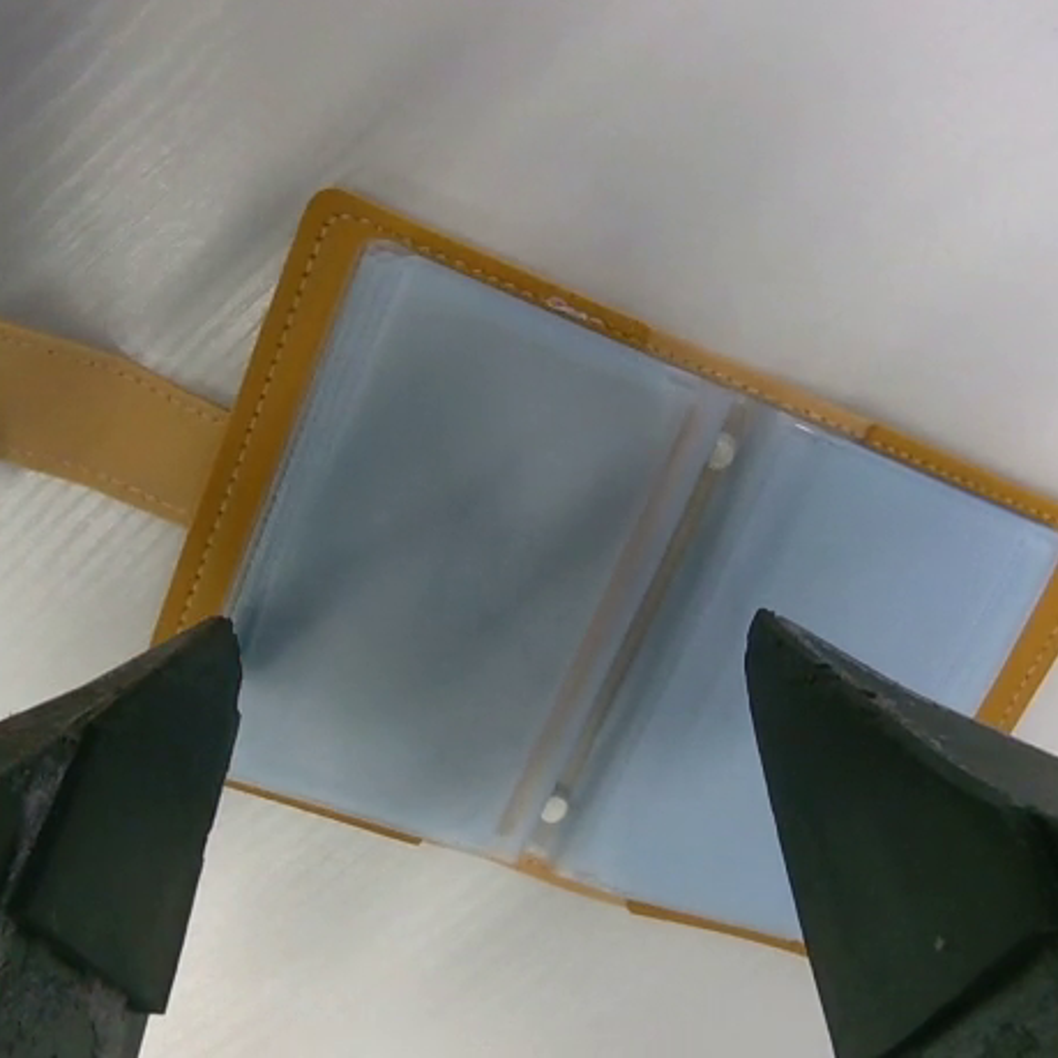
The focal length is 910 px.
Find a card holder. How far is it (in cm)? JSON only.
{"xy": [501, 522], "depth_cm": 15.2}
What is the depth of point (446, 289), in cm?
14.3
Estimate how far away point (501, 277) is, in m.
0.147
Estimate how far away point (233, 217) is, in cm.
14.1
